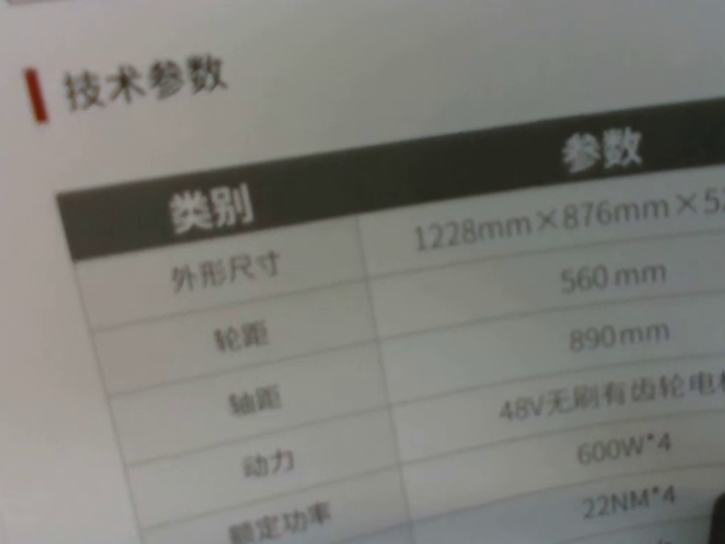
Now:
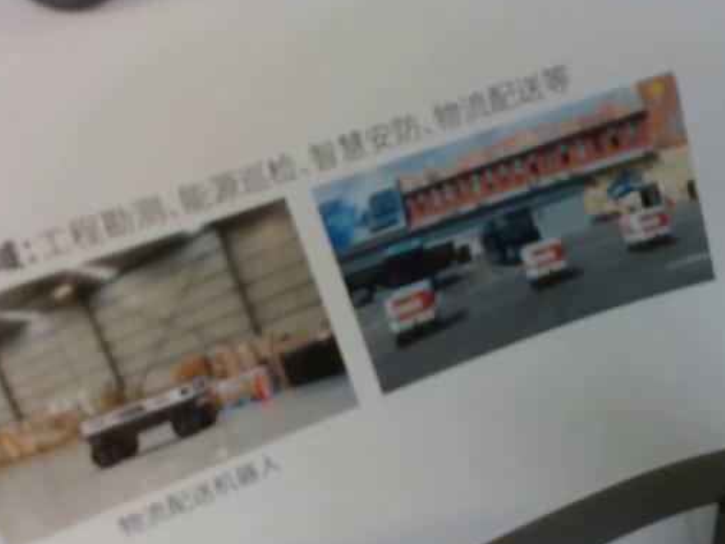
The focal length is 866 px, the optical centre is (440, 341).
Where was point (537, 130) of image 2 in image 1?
out of view
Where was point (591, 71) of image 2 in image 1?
out of view
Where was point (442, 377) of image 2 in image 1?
out of view
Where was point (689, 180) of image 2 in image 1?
out of view
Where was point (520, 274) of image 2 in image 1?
out of view
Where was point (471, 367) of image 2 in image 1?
out of view
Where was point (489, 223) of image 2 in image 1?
out of view
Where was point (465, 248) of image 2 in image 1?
out of view
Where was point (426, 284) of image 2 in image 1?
out of view
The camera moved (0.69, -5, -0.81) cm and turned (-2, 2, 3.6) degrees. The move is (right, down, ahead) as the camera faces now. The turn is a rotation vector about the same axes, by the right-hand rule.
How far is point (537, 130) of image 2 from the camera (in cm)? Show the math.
In image 1: out of view, so can't triangulate
Depth by eye ≈ 9.2 cm
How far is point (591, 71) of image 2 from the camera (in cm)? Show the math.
In image 1: out of view, so can't triangulate
Depth by eye ≈ 9.2 cm
